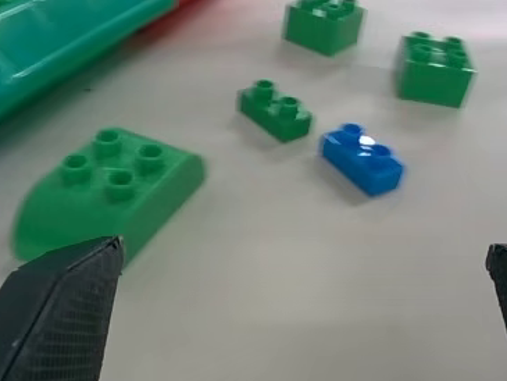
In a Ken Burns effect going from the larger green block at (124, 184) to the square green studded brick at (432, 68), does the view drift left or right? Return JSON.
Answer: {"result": "right"}
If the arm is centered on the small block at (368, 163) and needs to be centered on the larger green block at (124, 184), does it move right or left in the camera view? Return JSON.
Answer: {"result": "left"}
